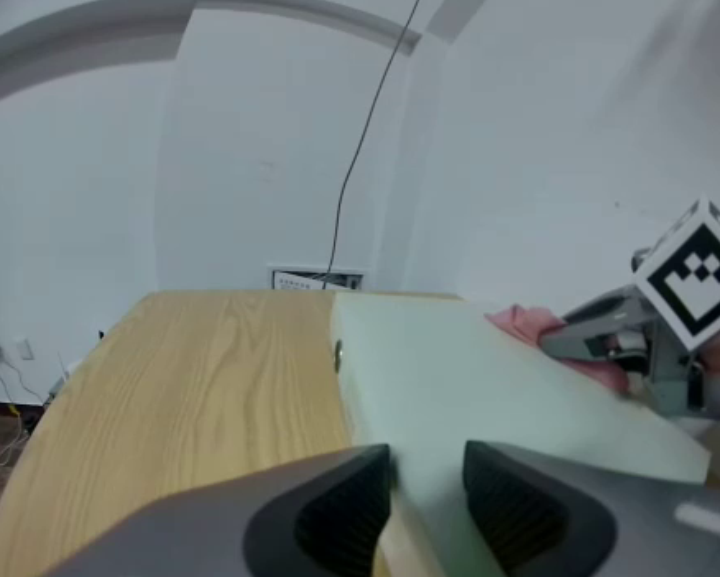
Question: Work out how far point x=253, y=276 is from the camera's viewpoint. Reply in plain English.
Answer: 29.9 in.

Question: What distance separates point x=572, y=388 from the camera? Reply in plain English.
Answer: About 4.6 in from the camera.

Question: Which is farther away in this picture, point x=638, y=245 or point x=421, y=262? Reply in plain English.
Answer: Point x=421, y=262 is deeper.

